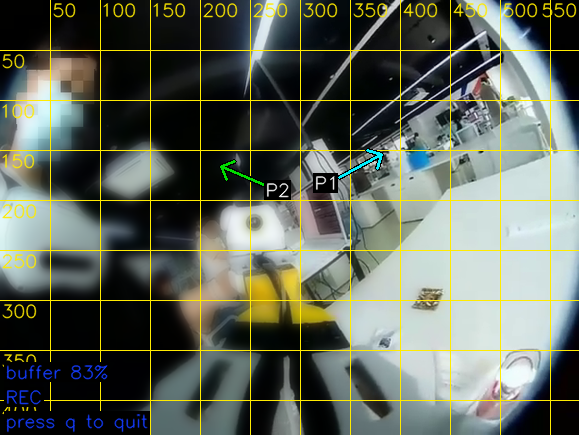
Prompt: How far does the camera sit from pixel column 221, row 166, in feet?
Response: 11.3 feet

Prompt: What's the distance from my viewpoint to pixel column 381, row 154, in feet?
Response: 15.1 feet

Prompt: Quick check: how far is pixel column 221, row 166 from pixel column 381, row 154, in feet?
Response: 13.4 feet

